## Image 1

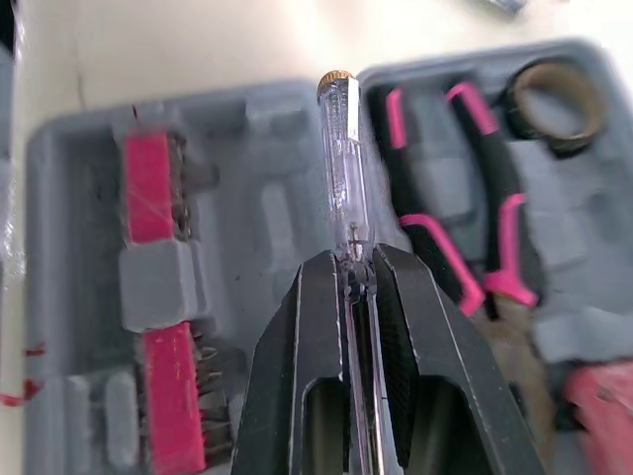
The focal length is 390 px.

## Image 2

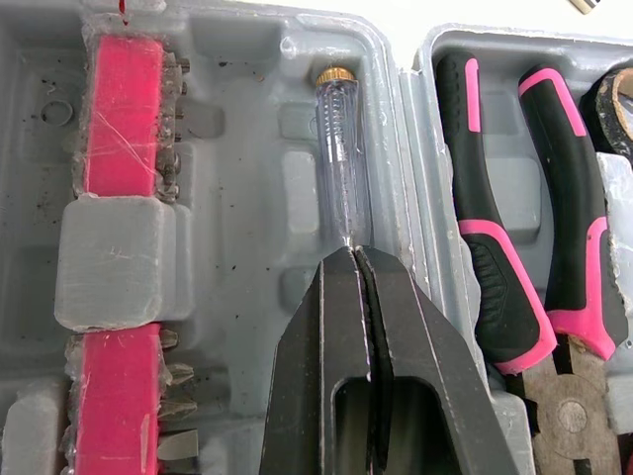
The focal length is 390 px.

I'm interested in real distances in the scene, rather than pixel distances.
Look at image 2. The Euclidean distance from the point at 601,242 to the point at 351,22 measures 10.2 cm.
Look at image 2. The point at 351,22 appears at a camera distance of 11.3 cm.
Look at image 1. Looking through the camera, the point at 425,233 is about 14.3 cm away.
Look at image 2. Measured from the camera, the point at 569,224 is 11.9 cm away.
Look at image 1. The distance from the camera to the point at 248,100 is 15.6 cm.
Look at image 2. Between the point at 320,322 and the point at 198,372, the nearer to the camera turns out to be the point at 320,322.
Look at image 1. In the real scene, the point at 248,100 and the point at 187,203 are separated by 4.8 cm, point to point.
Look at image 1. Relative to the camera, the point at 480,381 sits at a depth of 5.7 cm.
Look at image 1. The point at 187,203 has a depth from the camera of 15.4 cm.
